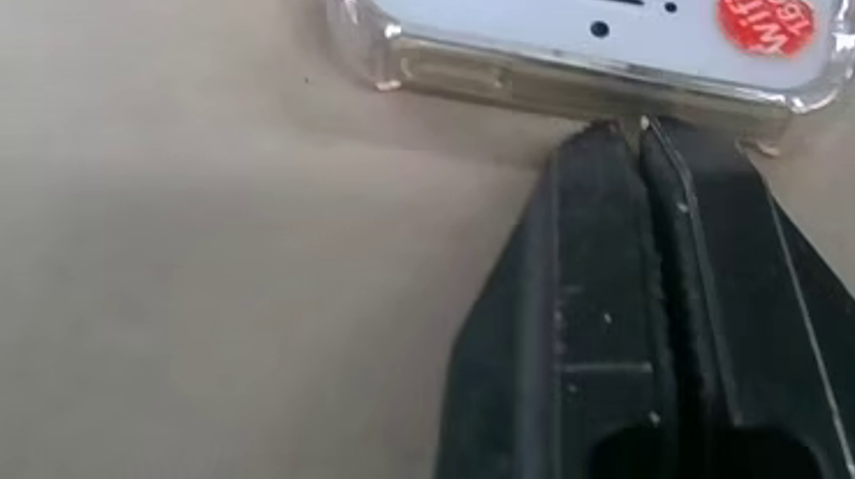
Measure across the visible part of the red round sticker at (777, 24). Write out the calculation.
True size ≈ 1.2 cm
Edges: (716, 3), (812, 37)
Size in the image = √((812 − 716)² + (37 − 3)²) = 102 px
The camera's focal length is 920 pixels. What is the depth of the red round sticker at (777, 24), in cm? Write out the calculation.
Distance = focal length × true size / size in the image = 920 × 1.2 / 102 = 10.8 cm
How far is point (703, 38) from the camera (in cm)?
10.3
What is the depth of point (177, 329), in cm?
9.0
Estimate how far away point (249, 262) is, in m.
0.094
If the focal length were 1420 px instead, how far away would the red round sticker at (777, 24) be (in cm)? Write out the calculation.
Distance = focal length × true size / size in the image = 1420 × 1.2 / 102 = 16.7 cm
